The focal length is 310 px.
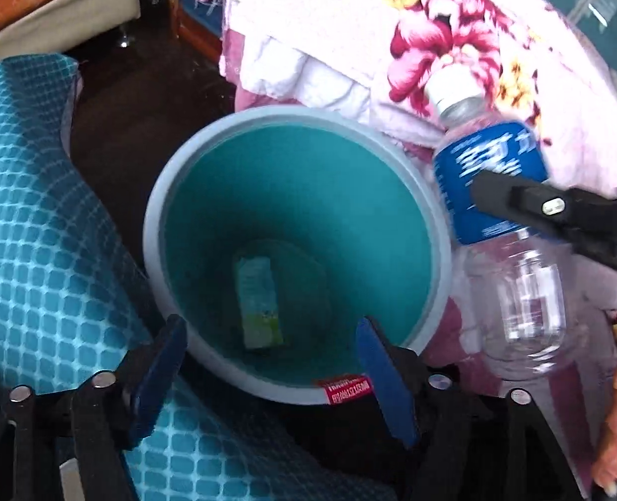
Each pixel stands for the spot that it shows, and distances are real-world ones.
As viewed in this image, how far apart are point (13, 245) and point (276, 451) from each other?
8.24 inches

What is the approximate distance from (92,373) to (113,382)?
65mm

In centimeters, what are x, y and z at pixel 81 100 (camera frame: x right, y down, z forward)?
(-70.4, -48.2, 68.7)

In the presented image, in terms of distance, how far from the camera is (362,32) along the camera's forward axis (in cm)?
24.8

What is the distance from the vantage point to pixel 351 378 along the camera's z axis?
0.615 feet

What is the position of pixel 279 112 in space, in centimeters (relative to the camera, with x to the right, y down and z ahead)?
(-2.2, -11.9, 24.6)

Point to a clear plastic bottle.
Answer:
[507, 239]

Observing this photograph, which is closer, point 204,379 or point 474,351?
point 204,379

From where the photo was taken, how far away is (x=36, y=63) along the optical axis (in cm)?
18.7

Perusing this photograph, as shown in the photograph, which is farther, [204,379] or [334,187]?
[334,187]

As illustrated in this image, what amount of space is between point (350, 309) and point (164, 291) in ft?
0.849

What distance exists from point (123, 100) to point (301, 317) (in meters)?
0.842

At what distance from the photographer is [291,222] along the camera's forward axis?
15.87 inches

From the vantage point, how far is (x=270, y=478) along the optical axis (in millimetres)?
121

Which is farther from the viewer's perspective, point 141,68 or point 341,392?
point 141,68

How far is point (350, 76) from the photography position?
296 millimetres

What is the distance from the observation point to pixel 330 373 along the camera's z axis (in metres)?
0.220

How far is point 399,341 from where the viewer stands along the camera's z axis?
215 millimetres
